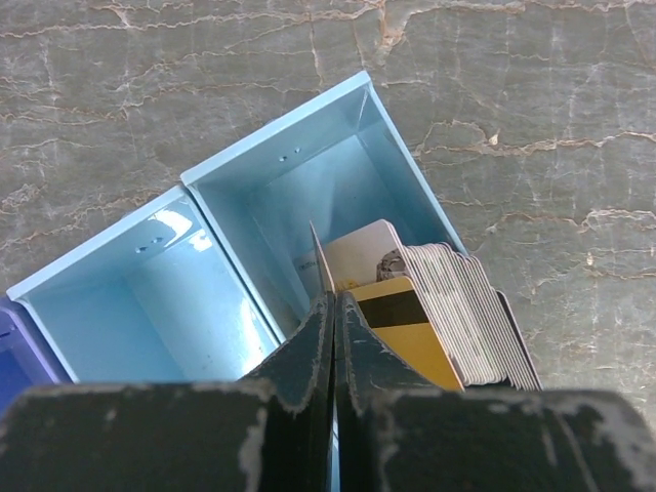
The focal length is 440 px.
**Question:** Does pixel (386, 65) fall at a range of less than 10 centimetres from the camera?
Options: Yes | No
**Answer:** No

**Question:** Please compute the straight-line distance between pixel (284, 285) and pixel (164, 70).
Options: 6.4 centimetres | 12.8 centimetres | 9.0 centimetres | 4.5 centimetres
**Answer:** 12.8 centimetres

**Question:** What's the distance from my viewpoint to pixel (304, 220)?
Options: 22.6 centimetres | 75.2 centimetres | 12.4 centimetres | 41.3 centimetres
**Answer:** 22.6 centimetres

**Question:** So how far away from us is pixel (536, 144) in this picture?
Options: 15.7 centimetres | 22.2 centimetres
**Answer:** 22.2 centimetres

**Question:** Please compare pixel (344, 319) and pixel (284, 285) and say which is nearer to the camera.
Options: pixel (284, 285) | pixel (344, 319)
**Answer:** pixel (344, 319)

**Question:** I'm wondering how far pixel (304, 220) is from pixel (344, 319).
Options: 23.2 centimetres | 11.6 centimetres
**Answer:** 11.6 centimetres

